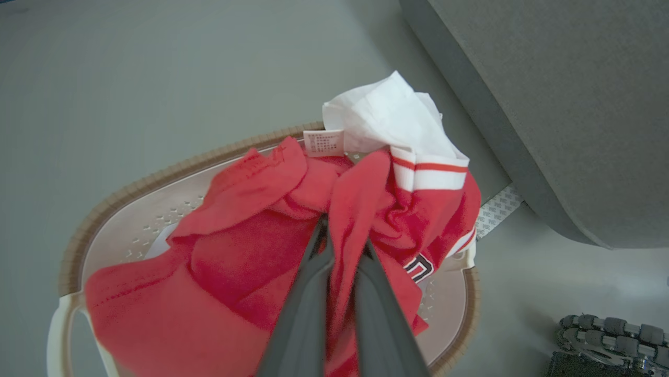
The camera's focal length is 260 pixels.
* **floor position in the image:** [157, 78]
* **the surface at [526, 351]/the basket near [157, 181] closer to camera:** The basket near [157, 181].
